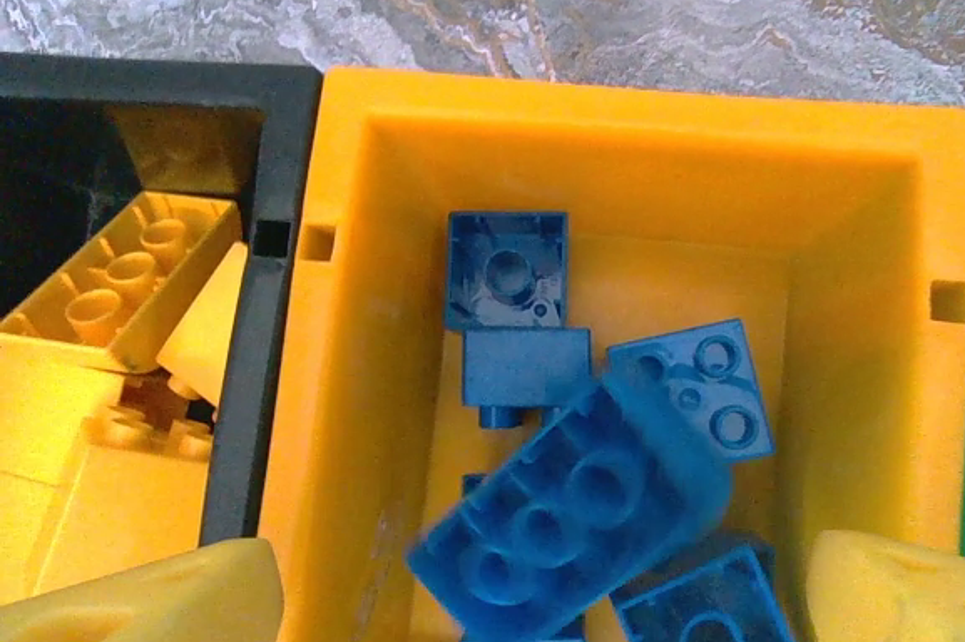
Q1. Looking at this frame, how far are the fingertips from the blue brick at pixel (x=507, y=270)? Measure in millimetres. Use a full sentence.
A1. The separation between the fingertips and the blue brick at pixel (x=507, y=270) measures 93 mm.

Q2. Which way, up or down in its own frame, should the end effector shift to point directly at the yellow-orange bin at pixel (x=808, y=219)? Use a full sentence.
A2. To aim directly at the yellow-orange bin at pixel (x=808, y=219), the end effector must shift, in its own frame, up.

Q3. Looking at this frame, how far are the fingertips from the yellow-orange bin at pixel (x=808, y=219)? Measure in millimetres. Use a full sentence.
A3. The separation between the fingertips and the yellow-orange bin at pixel (x=808, y=219) measures 102 mm.

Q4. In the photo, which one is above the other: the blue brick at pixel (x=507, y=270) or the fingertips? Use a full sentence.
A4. The blue brick at pixel (x=507, y=270) appears above the fingertips in the photo.

